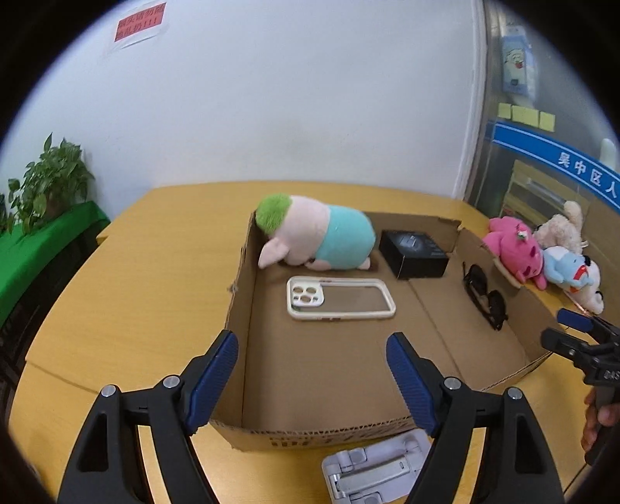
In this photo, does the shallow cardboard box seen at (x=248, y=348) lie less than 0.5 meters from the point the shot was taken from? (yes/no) yes
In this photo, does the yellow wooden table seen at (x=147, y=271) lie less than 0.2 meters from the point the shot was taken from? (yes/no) no
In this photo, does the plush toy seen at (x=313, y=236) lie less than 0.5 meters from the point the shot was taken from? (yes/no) yes
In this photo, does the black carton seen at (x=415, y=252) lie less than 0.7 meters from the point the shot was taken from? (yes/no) yes
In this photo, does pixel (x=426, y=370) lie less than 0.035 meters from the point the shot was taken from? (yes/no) no
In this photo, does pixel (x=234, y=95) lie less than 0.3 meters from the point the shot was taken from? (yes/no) no
